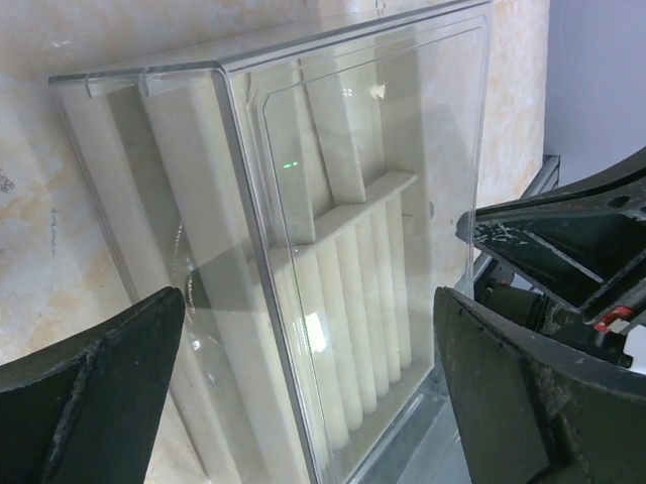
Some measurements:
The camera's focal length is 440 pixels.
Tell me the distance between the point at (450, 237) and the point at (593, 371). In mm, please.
About 181 mm, straight-line.
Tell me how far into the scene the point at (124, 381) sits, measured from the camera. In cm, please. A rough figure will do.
The camera is 10 cm from the point at (124, 381).
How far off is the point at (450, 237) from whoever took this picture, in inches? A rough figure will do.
Approximately 10 in.
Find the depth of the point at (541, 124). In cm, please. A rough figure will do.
Around 61 cm.
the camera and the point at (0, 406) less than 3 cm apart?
No.
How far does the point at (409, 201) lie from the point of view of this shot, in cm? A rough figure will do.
Its depth is about 24 cm.
